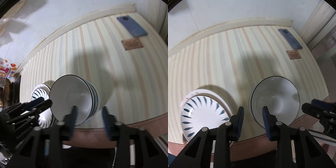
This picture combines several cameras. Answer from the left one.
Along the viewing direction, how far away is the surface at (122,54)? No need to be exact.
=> 0.22 meters, roughly.
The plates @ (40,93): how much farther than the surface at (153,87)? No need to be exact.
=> 0.15 meters, approximately.
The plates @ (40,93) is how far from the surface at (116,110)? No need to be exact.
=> Close to 0.30 meters.
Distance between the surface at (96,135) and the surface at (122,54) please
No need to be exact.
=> 0.27 meters
